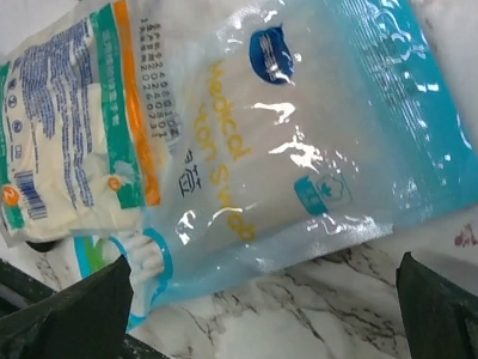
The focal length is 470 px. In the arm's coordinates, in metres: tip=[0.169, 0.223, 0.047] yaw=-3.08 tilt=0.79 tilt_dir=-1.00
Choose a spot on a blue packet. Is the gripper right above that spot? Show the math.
Blue packet: at (323, 143)
Spot straight below the gripper: (286, 259)
Gap right in the picture ≈ 0.013 m
Gap up in the picture ≈ 0.040 m
Picture right, in the arm's axes = (cos(yaw), sin(yaw)) = (cos(-3.08), sin(-3.08)) = (-0.998, -0.062)
Picture up, in the arm's axes = (-sin(yaw), cos(yaw)) = (0.062, -0.998)
Move = gap right · picture right + gap up · picture up = 0.013 · (-0.998, -0.062) + 0.040 · (0.062, -0.998) = (-0.010, -0.041) m
Target = tip + move = (0.169, 0.223) + (-0.010, -0.041) = (0.159, 0.182) m
Length of the move = √((-0.010)² + (-0.041)²) = 0.042 m
Lined up (within 0.02 m)? 0.042 ≥ 0.02, so no
